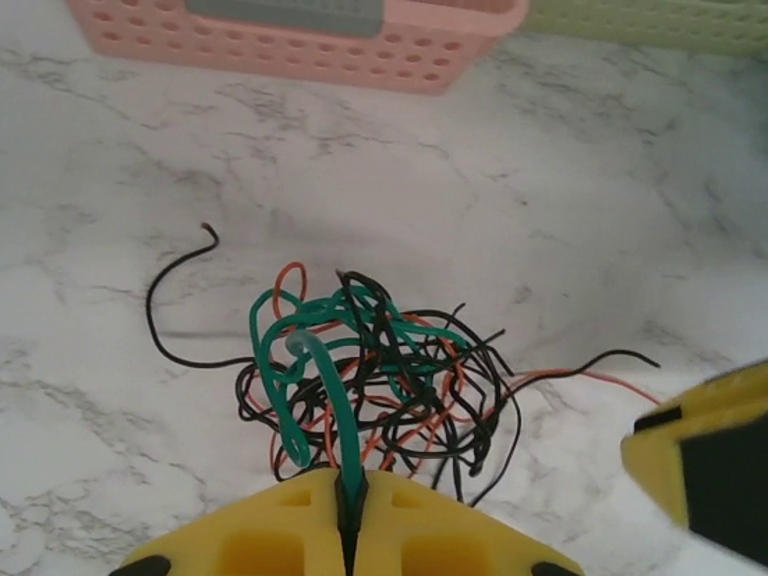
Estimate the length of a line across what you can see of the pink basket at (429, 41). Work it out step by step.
True span ≈ 19.9 cm
Edge pixels: (94, 47), (491, 47)
Span in pixels = 491 − 94 = 397 px
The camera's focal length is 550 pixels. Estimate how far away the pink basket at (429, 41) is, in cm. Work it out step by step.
Distance from the camera = focal length × true span ÷ span in pixels = 550 × 19.9 ÷ 397 = 27.6 cm
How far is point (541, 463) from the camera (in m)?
0.306
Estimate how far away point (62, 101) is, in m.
0.276
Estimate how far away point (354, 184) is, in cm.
30.0
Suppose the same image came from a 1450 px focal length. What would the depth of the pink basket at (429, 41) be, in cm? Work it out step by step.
Distance from the camera = focal length × true span ÷ span in pixels = 1450 × 19.9 ÷ 397 = 72.7 cm
